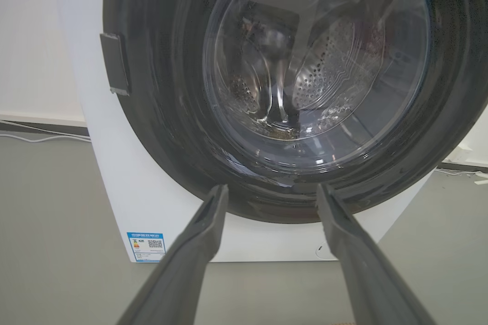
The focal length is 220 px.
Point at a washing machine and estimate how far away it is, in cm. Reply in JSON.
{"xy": [269, 97], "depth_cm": 33.9}
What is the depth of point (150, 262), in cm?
47.5
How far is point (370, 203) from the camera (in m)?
0.38
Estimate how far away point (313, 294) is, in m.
0.51
